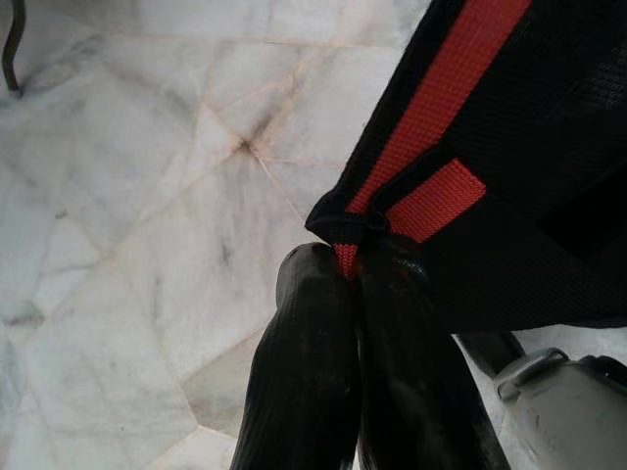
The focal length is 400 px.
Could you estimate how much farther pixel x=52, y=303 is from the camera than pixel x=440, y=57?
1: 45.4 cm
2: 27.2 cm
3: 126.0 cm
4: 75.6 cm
4
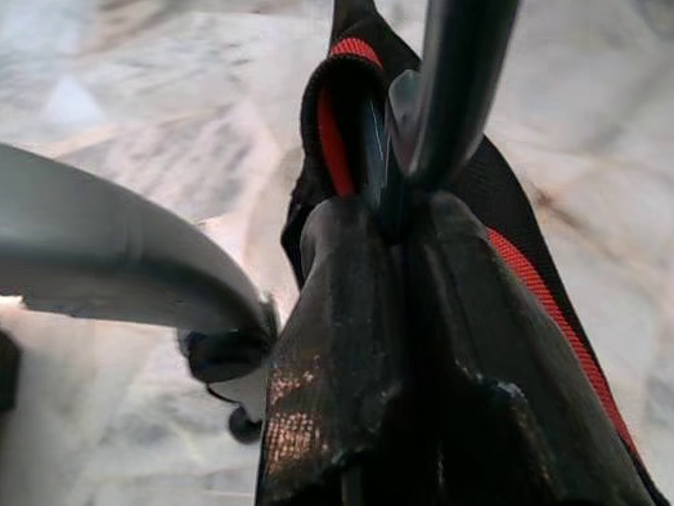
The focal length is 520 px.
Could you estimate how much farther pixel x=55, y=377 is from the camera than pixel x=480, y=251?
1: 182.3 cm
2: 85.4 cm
2
